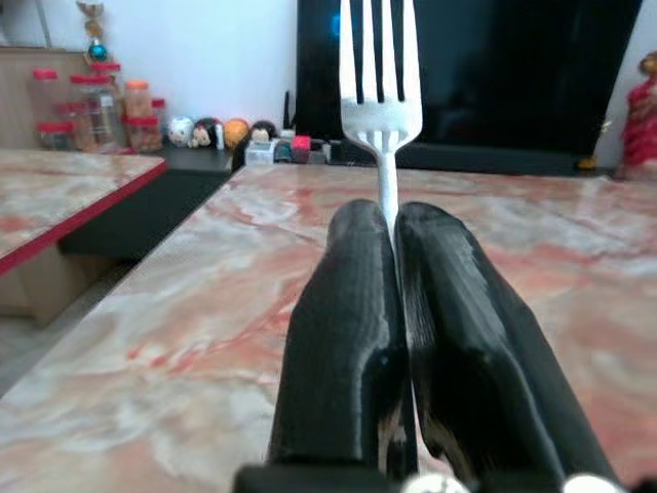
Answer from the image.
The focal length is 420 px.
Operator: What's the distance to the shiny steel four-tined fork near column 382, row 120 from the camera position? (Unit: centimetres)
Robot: Depth: 11.8 cm.
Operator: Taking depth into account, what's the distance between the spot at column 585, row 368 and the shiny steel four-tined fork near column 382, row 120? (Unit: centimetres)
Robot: Roughly 27.8 cm.
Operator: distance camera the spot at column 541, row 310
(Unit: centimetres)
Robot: 36.7 cm or so.
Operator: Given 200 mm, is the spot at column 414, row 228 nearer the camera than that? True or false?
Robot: True
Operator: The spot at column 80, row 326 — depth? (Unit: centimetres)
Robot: Somewhere near 33.2 cm.
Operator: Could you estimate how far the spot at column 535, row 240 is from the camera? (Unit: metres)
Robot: About 0.507 m.
